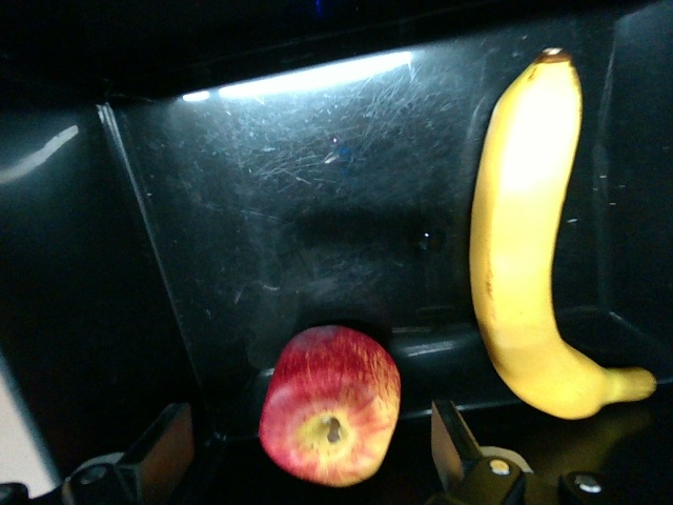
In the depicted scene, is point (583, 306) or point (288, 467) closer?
point (288, 467)

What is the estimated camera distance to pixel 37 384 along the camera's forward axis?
0.144 metres

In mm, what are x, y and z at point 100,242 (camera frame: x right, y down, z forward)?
(-108, -7, 183)

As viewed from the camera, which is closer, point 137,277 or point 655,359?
point 137,277

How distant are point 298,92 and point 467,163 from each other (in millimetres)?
92

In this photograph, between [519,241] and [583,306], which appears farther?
[583,306]

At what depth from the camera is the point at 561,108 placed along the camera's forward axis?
0.168m

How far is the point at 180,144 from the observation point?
0.208m

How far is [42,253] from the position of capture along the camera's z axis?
0.497 feet

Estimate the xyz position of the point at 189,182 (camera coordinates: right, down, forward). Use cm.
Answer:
(-7.9, -3.9, 21.4)

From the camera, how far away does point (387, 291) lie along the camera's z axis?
22.8 cm

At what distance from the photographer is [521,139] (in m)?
0.172

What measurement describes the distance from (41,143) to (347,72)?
13.4 centimetres

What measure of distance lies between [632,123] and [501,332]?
0.122m

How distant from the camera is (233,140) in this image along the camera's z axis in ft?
0.679

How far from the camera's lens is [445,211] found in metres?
0.215

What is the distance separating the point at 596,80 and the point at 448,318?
0.140 m

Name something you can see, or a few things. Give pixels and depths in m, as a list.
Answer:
- red-yellow apple (331, 419): 0.183 m
- box floor (315, 210): 0.216 m
- banana (524, 230): 0.181 m
